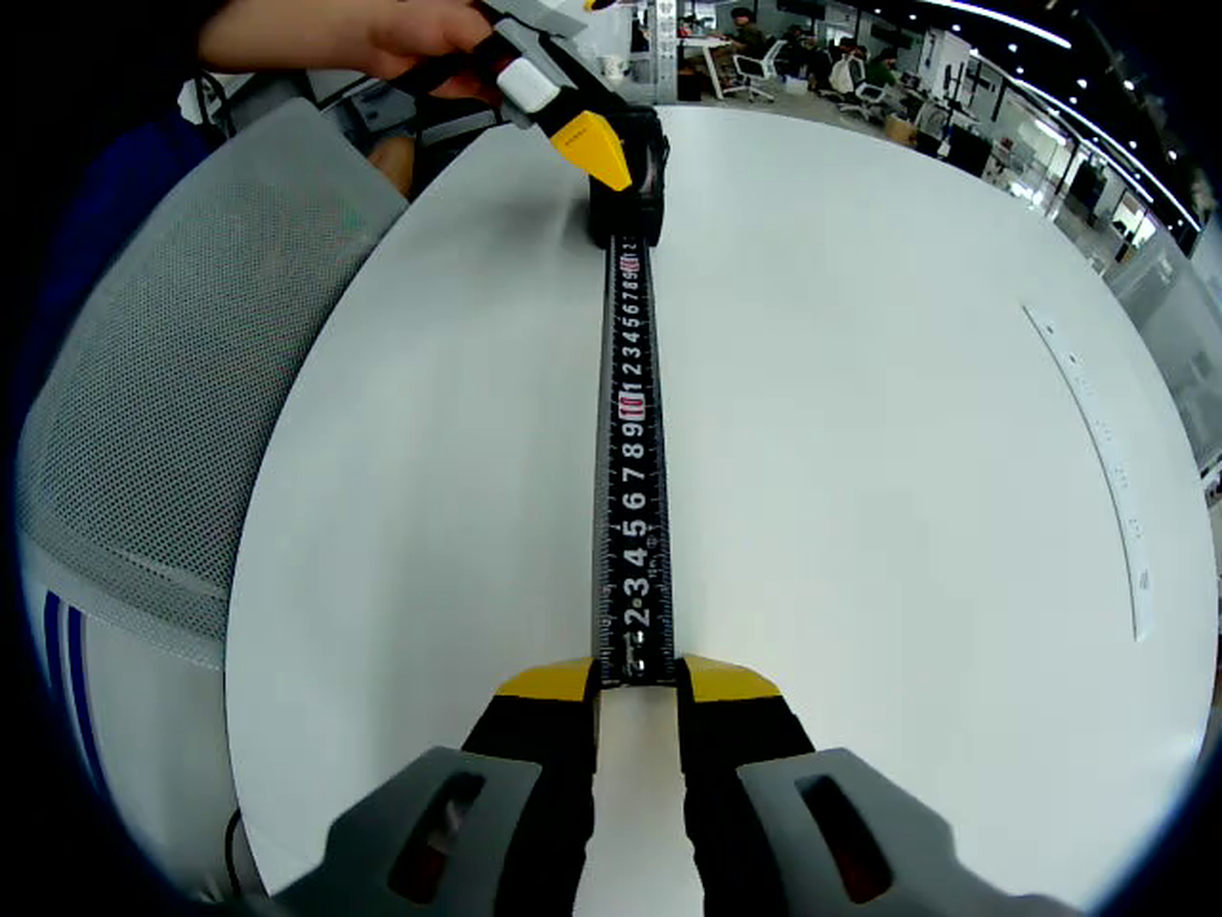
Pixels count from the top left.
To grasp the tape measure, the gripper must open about 2.3 cm.
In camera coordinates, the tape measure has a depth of 11.7 cm.
